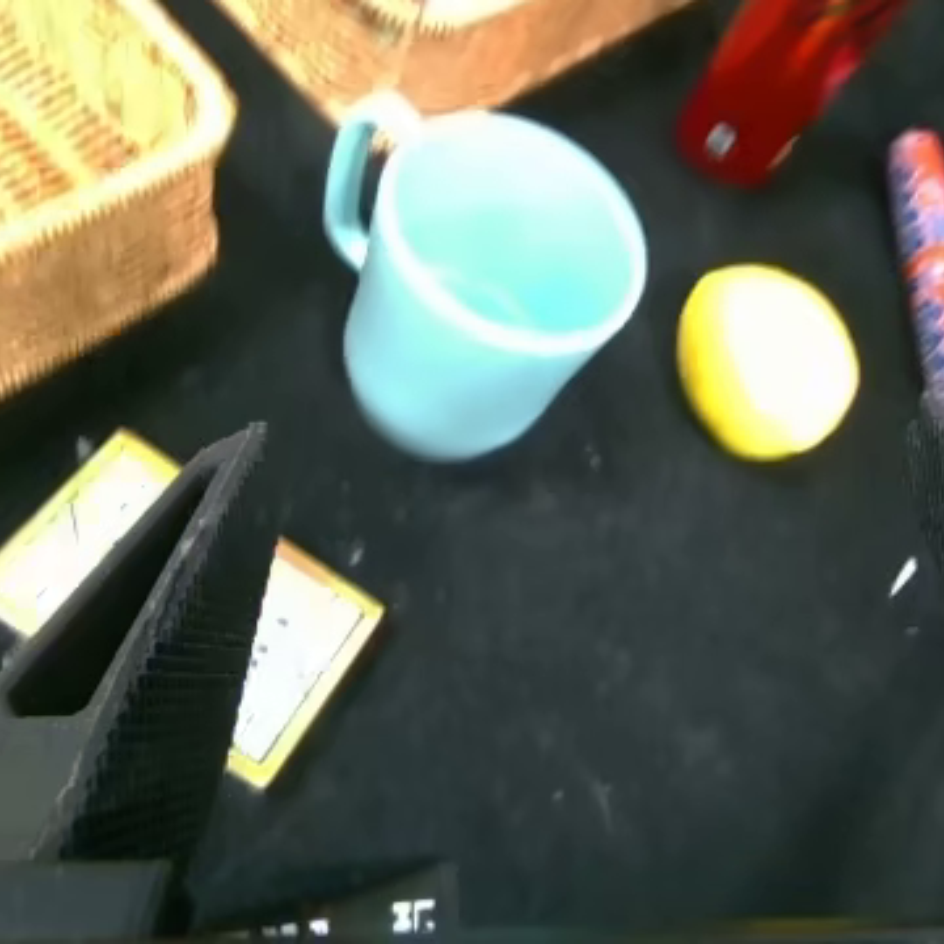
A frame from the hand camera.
Which vertical edge of the frame is the closest one to the yellow lemon, right or left?
right

If my eyes are on the blue cup and I'm where the camera is, should I glance left or right to spot the yellow lemon?
right

